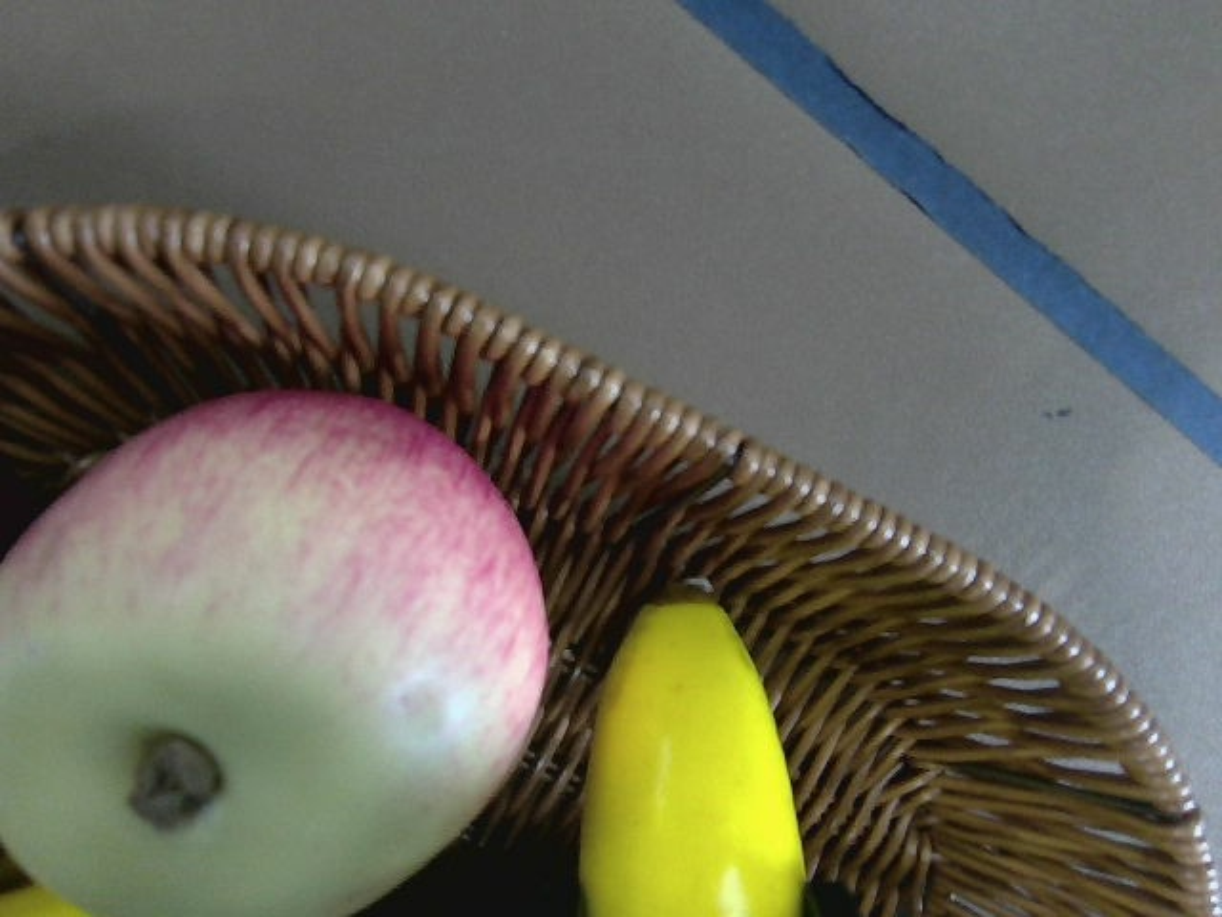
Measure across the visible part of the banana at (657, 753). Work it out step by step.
Actual size: about 3.1 cm
Edge pixels: (590, 753), (783, 753)
Size in pixels = 783 - 590 = 193 px
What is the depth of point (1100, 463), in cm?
18.1
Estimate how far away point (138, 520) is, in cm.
10.8
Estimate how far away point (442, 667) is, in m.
0.116
